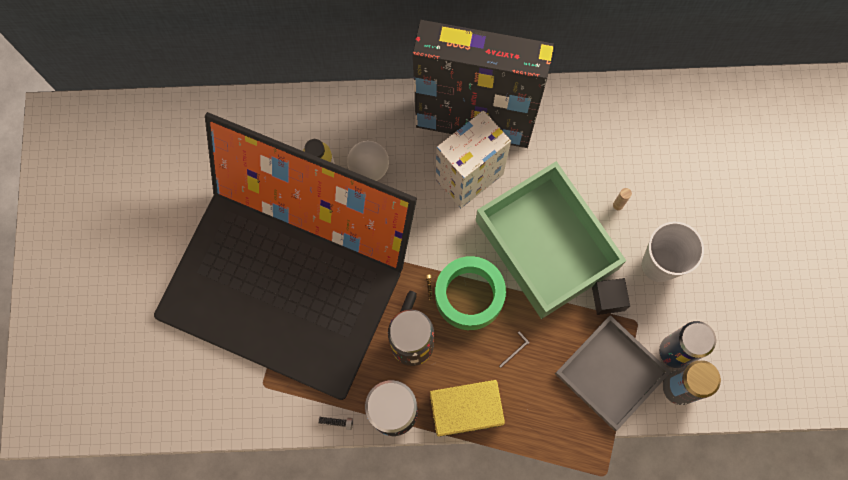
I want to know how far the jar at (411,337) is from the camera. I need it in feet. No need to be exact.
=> 5 feet.
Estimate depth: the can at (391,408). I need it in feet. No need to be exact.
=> 5 feet.
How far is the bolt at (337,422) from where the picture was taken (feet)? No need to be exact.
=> 5 feet.
